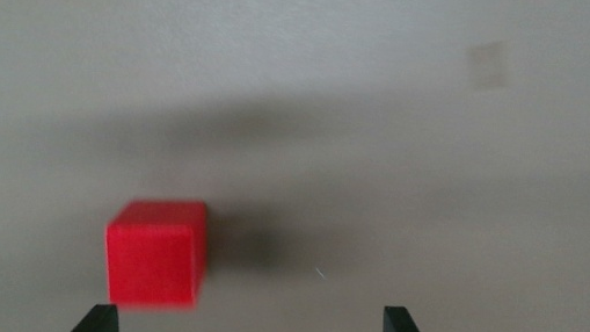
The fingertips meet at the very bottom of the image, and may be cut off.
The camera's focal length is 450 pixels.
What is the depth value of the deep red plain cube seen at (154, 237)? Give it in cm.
24.1 cm.

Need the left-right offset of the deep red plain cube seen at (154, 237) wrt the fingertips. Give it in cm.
5.7 cm to the left.

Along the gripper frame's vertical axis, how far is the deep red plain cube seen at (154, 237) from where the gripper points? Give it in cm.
0.7 cm up.

